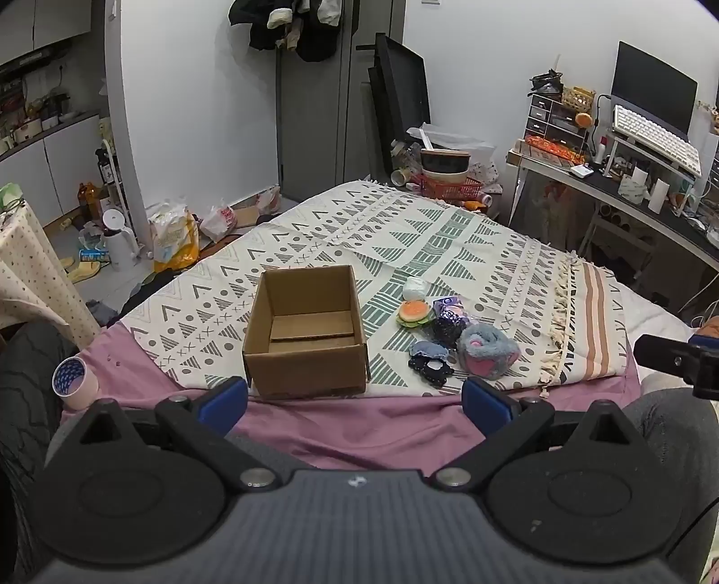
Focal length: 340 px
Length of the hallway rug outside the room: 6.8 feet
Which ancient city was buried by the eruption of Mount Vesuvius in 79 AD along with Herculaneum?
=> Pompeii was buried along with Herculaneum.
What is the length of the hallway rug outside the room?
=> The hallway rug is 6.8 feet long.
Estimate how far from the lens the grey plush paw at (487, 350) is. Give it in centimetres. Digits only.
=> 46.6
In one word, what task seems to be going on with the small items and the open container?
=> Packing
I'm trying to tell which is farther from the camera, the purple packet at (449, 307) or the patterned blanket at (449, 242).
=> patterned blanket
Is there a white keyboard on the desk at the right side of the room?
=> Yes, a white keyboard is on the desk at the right.
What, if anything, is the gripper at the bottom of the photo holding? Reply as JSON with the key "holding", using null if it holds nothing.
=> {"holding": null}
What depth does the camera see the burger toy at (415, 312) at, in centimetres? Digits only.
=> 56.3
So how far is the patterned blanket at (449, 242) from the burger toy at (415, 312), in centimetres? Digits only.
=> 31.8
